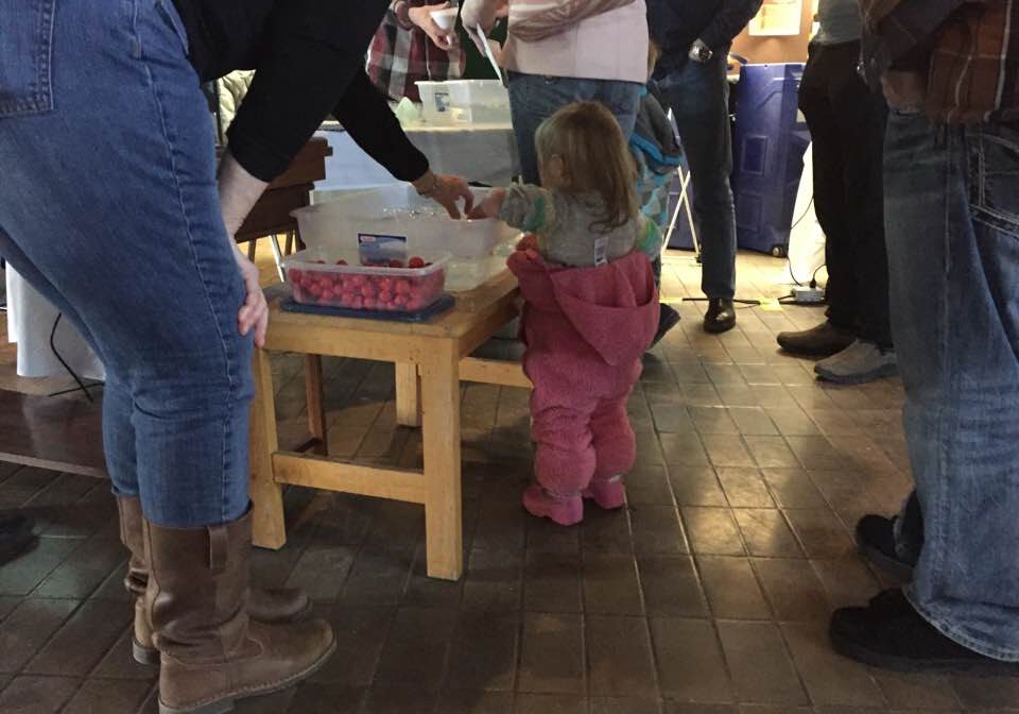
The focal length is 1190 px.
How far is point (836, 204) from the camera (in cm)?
301.4
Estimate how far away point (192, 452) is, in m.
1.564
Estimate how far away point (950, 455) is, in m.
1.721
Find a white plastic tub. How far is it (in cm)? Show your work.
Position in the image: (412, 226)
Opposite edges: (297, 209), (503, 250)
Size in the image = √((503 − 297)² + (250 − 209)²) = 210 px
Real size ≈ 40.0 cm
Depth = focal length × real size / size in the image = 1190 × 40.0 / 210 = 226.7 cm
